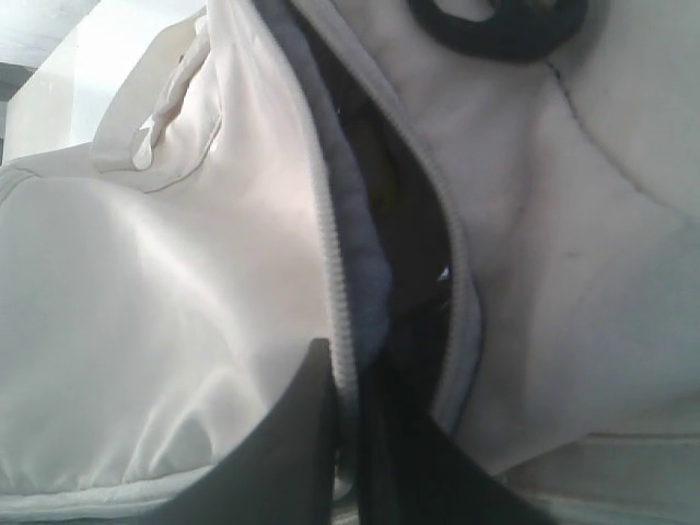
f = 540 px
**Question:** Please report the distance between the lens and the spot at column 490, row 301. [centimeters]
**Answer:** approx. 11.0 centimeters

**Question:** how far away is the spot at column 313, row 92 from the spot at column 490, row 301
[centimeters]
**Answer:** approx. 6.0 centimeters

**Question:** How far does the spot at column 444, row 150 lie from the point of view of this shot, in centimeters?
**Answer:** approx. 11.9 centimeters

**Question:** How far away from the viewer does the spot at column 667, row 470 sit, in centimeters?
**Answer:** approx. 9.9 centimeters

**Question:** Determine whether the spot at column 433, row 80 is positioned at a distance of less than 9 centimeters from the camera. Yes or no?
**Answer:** no

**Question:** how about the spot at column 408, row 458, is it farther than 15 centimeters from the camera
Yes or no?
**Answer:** no

